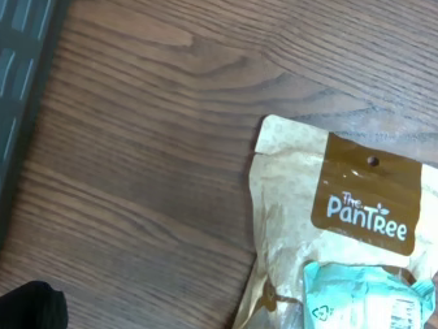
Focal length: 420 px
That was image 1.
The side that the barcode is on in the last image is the right.
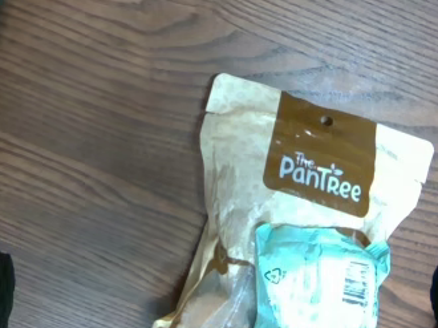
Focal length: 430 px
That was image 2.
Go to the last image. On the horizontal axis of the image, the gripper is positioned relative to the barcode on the left.
